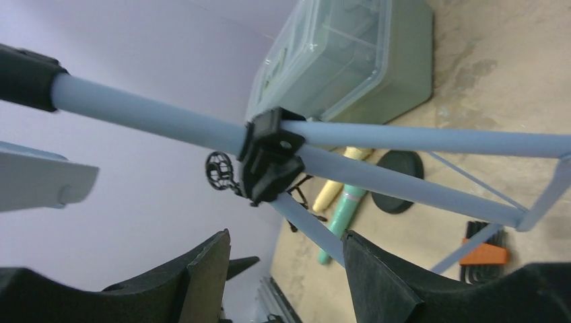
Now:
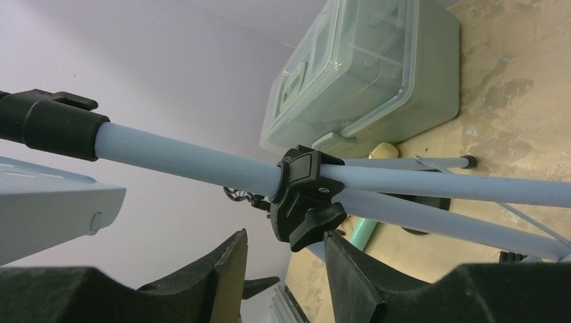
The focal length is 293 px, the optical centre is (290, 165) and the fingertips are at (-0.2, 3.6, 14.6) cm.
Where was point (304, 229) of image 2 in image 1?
[265, 182]
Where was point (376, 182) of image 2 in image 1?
[337, 136]
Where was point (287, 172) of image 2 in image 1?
[252, 131]
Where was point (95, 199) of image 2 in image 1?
[62, 172]
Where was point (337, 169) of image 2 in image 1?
[298, 124]
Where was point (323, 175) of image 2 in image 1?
[284, 128]
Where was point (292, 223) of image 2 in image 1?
[256, 178]
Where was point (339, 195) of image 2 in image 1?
[303, 153]
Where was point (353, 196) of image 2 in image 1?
[318, 156]
